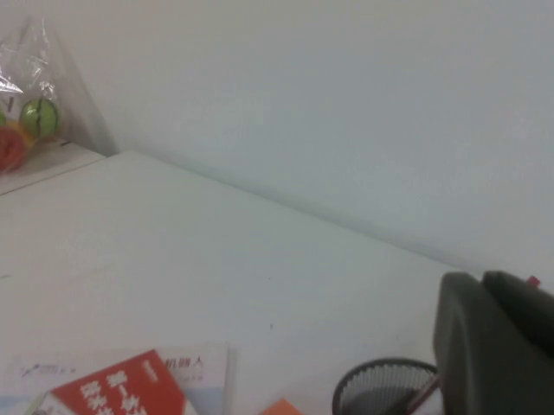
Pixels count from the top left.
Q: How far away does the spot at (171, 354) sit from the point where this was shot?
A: 527 mm.
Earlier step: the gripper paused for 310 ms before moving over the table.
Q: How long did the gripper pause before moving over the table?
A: 310 ms
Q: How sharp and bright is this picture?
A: Slightly soft, with dim, even lighting.
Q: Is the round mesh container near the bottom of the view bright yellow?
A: No, it's black.
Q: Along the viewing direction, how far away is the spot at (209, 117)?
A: 849 mm.
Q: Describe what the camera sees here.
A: A white tabletop stands against a plain pale wall, with a clear plastic bag of green and red round items at the far left. Along the bottom are printed papers, one with a red area and white characters, part of an orange object, and a black mesh container. A dark gripper part blocks some of the right side.
